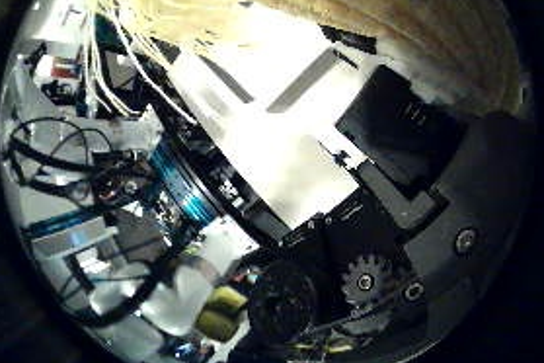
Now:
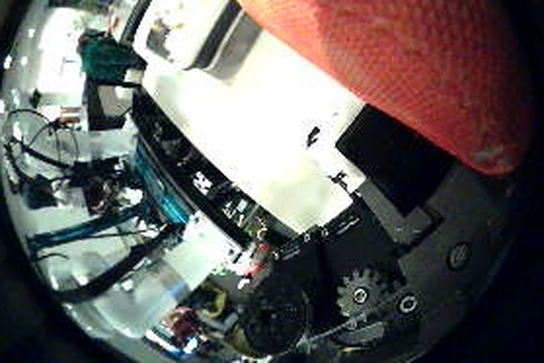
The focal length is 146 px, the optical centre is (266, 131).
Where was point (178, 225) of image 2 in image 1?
[198, 222]
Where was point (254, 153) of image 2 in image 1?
[284, 178]
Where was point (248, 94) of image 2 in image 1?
[290, 134]
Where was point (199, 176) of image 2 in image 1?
[228, 185]
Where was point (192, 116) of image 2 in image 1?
[230, 132]
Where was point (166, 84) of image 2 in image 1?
[202, 91]
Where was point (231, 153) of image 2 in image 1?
[263, 173]
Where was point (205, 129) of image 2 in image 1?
[243, 149]
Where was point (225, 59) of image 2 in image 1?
hidden
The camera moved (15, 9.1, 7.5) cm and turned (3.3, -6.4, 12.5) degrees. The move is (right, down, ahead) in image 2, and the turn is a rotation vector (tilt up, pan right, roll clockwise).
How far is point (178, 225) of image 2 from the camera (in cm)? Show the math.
Same point in image 1: (198, 222)
Lens distortion: too large to triangulate
Depth: about 33.8 cm
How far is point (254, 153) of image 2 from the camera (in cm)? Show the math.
Same point in image 1: (284, 178)
Lens distortion: small
With the camera's turn undone = (284, 178) rotated by (-3.3, 6.4, -12.5) degrees = (313, 182)
Disparity in x = 313 - 254 = 59 px
Pixels from centre = 313 - 266 = 47 px
Depth = (focal length * move right - pixels from centre * move ahead) / disparity = (146 * 15 - 47 * 7.5) / 59 = (2190 - 352.5) / 59 = 1837.5 / 59 = 31.1 cm
